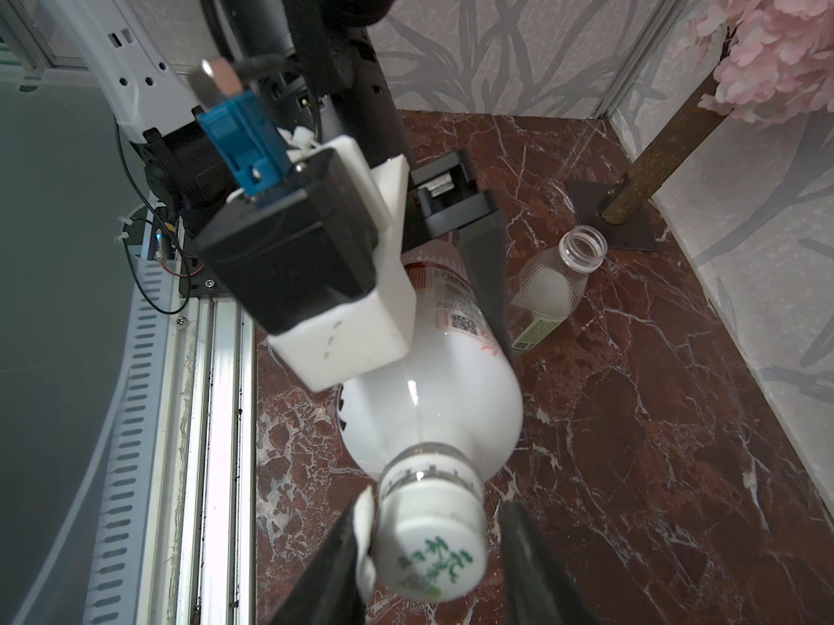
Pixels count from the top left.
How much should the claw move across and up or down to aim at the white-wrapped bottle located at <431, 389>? Left: 0.0 in; up: 0.5 in
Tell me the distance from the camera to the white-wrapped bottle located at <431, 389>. ~4.7 in
